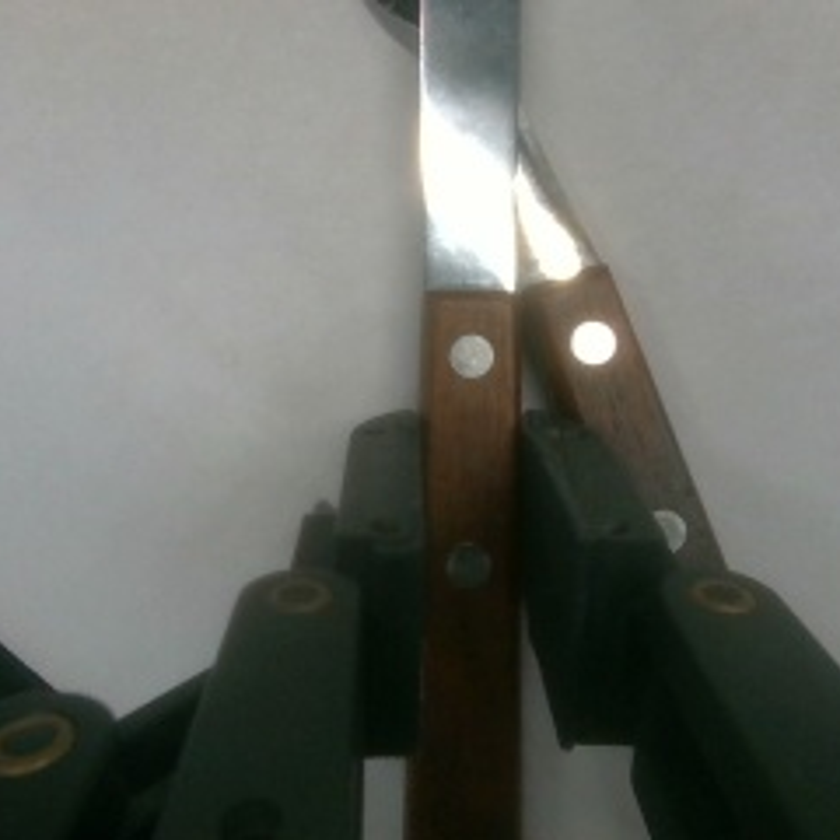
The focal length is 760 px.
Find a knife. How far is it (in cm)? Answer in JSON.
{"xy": [467, 757], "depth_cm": 8.5}
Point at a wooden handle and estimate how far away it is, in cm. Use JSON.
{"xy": [586, 344], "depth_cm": 8.8}
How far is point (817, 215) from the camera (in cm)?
11.4
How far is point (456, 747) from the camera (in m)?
0.085
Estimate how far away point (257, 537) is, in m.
0.114
